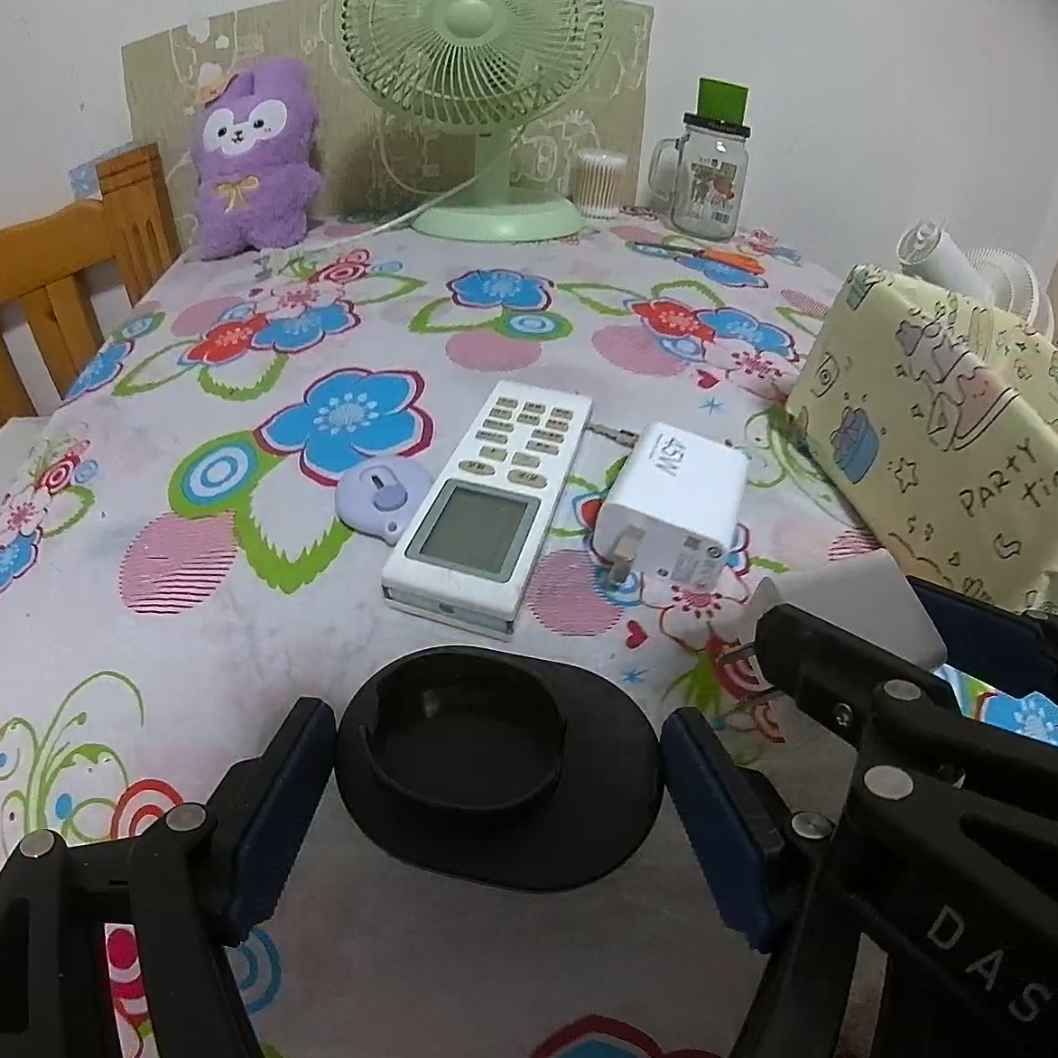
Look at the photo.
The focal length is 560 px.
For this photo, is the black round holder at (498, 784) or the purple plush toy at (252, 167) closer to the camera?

The black round holder.

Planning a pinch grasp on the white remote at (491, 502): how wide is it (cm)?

About 4.4 centimetres.

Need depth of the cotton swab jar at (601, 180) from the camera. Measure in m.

About 0.487 metres.

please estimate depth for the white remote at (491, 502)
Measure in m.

About 0.190 metres.

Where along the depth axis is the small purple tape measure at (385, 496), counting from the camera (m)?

About 0.203 metres.

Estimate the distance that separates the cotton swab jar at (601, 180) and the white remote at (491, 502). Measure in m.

About 0.505 metres.

